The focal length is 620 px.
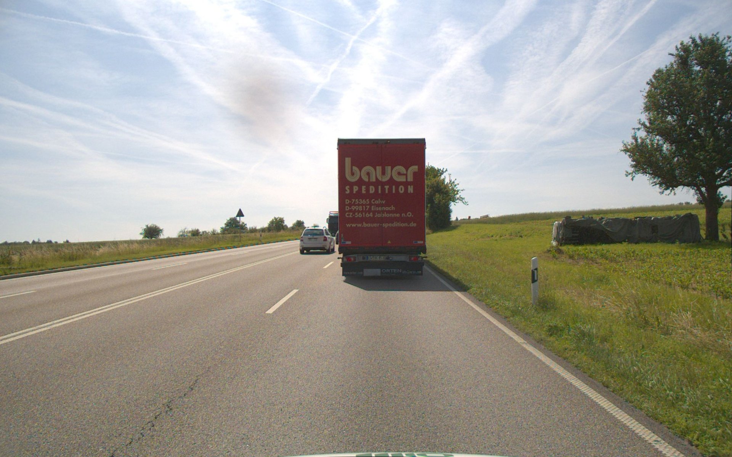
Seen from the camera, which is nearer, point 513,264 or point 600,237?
point 513,264

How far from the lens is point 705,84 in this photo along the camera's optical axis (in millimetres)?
33810

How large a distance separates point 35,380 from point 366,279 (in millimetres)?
12120

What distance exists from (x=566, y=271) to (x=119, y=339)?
14328 millimetres

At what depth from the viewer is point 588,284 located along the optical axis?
16477mm

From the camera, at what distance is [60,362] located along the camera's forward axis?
698 centimetres

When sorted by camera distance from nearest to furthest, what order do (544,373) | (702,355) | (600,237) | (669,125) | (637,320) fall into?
(544,373) < (702,355) < (637,320) < (669,125) < (600,237)

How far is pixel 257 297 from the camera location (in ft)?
43.9

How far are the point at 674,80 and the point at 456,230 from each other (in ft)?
138

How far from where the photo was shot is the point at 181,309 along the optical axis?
11477mm

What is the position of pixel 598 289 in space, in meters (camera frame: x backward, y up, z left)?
(-15.29, -1.54, -5.63)

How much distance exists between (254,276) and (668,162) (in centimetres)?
2873

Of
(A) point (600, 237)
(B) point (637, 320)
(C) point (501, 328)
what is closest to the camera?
(C) point (501, 328)

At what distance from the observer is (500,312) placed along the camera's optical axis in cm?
1107

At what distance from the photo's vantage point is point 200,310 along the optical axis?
1132 centimetres

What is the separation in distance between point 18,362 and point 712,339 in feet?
28.6

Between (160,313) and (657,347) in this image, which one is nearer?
(657,347)

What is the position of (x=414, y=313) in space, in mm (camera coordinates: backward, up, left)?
(-10930, -1497, -749)

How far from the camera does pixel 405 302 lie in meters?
12.5

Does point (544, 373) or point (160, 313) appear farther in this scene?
point (160, 313)

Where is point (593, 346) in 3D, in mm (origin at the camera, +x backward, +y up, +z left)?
(-7436, -1408, -2674)

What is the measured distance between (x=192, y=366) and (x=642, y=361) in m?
4.88

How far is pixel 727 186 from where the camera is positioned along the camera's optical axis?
37.8 meters
